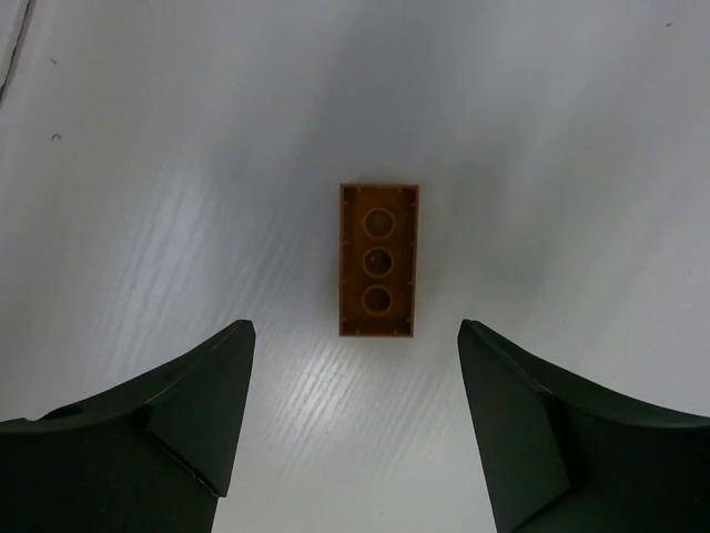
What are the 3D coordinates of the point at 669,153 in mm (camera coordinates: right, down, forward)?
(126, -49, 178)

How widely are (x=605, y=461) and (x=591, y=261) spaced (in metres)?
0.14

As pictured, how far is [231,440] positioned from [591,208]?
164 mm

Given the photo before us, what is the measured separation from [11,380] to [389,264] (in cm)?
18.0

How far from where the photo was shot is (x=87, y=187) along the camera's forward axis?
7.13 inches

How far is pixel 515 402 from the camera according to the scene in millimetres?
98

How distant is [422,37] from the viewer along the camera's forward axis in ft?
0.56

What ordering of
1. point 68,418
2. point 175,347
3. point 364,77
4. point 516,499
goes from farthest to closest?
1. point 175,347
2. point 364,77
3. point 516,499
4. point 68,418

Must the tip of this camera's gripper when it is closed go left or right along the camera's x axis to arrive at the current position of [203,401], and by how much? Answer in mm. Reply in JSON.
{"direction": "left", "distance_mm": 35}

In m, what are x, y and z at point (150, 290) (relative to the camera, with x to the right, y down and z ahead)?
(-0.093, 0.008, 0.189)

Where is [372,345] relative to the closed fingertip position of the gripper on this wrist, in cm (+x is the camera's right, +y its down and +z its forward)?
(0.7, 1.1, 4.4)

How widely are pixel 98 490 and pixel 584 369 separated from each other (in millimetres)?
191

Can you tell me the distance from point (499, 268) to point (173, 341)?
5.77 inches

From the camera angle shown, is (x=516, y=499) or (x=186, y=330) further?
(x=186, y=330)

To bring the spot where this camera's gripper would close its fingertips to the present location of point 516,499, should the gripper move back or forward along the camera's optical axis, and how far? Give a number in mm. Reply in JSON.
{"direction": "back", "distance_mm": 51}

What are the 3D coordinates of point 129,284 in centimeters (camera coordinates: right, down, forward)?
(-10.2, 0.6, 18.9)

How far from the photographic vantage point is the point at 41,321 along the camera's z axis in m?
0.19

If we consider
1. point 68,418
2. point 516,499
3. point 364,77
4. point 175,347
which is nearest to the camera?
point 68,418

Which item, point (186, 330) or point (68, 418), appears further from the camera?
point (186, 330)

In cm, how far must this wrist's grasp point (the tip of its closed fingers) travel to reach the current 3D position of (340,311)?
3.0

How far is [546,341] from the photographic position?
0.631 feet

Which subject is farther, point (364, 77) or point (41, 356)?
point (41, 356)

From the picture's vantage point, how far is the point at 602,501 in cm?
6.4

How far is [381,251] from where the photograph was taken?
0.18 meters

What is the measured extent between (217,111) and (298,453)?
0.508ft

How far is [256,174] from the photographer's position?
0.591 ft

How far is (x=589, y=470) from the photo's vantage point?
6.7 cm
